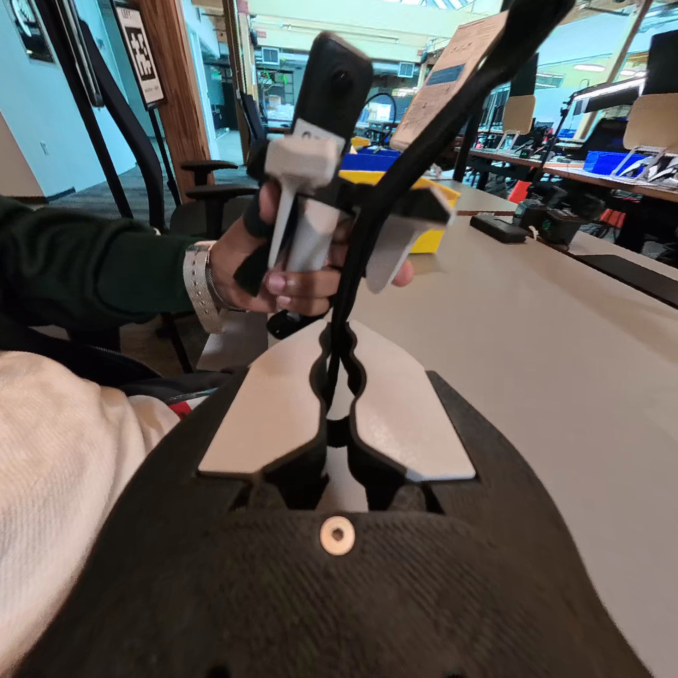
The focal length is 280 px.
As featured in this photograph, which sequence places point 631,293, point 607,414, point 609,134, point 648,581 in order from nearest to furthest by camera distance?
point 648,581 → point 607,414 → point 631,293 → point 609,134

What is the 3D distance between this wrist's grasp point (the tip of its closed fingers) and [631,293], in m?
0.55

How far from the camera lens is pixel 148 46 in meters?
1.19

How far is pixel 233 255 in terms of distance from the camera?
224mm

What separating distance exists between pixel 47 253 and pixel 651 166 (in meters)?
2.40

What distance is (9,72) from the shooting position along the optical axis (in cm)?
260.9

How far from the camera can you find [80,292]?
0.884 ft

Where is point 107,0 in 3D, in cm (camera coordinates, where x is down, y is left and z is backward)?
(-474.4, 324.7, -399.1)

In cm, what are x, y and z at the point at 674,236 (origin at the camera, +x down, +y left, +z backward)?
(-51.4, -167.6, -142.2)

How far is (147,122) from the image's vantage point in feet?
15.66

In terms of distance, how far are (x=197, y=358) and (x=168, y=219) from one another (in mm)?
2199

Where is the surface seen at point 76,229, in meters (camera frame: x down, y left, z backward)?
(-0.103, 0.248, -0.268)

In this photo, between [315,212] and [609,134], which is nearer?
[315,212]

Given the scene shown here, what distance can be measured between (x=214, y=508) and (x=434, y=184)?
600 mm

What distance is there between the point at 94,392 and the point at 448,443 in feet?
0.86

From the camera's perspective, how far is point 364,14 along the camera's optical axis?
16.048 ft

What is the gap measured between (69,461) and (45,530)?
0.116 ft

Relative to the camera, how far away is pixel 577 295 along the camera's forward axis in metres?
0.43

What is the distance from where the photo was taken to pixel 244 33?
4825mm

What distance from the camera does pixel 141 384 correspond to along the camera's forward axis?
341mm

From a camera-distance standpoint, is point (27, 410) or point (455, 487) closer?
point (455, 487)

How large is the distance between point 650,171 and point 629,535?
2.33m

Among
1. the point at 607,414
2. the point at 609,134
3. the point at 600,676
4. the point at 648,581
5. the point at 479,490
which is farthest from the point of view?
the point at 609,134

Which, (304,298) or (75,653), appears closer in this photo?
(75,653)

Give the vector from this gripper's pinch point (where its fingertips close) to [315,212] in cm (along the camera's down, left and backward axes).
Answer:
(-7.8, 1.6, -4.6)

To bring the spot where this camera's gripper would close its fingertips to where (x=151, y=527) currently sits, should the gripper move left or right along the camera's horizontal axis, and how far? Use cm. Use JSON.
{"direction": "left", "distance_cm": 3.6}

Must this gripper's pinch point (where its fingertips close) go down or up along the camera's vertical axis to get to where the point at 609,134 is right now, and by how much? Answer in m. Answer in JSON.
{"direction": "up", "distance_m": 1.776}
